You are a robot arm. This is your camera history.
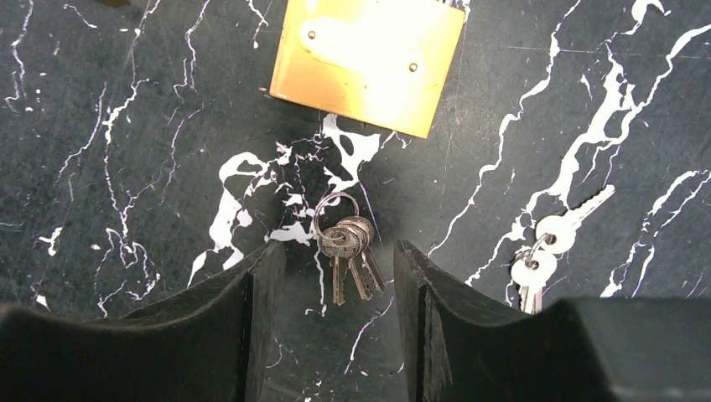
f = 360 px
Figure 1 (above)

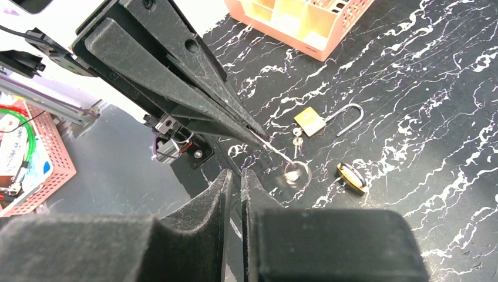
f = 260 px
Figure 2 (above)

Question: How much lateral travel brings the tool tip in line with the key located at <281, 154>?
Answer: 0.081m right

